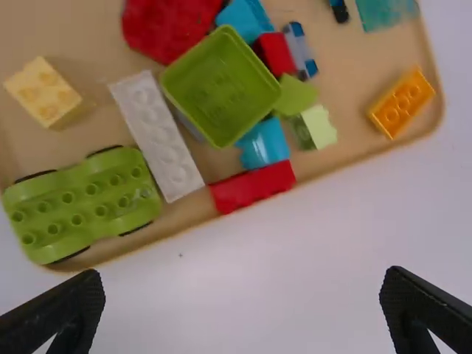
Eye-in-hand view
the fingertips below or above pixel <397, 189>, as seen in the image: below
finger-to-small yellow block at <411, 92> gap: 247 mm
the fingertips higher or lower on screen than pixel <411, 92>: lower
